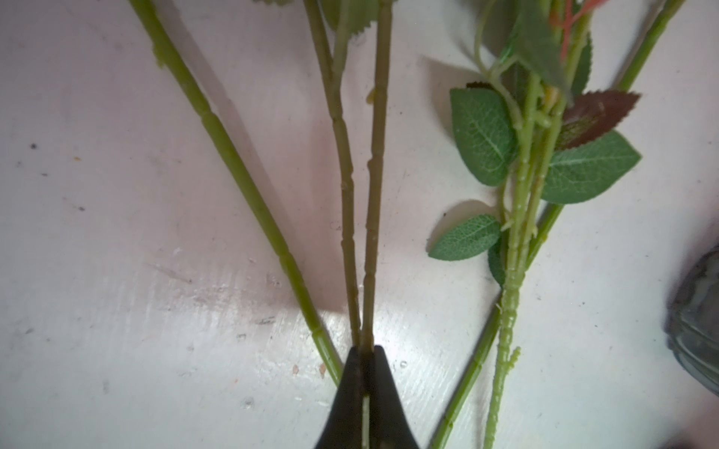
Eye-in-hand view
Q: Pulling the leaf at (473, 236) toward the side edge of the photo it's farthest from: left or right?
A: left
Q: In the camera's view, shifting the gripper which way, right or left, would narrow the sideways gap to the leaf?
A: right
